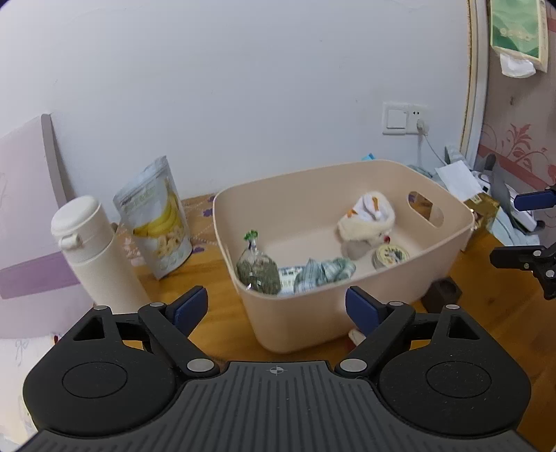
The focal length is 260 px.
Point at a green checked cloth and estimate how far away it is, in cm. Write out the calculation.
Position in the image: (323, 271)
Endpoints: (294, 279), (352, 262)
Apparent size = √((352 - 294)² + (279 - 262)²) = 60 px
Real size ≈ 7.3 cm
Distance = focal length · real size / apparent size = 260 · 7.3 / 60 = 31.6 cm
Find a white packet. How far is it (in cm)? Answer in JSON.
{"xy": [288, 274], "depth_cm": 33.4}
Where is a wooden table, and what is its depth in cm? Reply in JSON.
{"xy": [485, 295], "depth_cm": 28.6}
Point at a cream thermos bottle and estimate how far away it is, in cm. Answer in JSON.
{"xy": [94, 250], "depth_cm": 20.5}
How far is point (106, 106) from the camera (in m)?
0.401
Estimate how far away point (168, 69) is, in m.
0.408
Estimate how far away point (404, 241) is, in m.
0.394
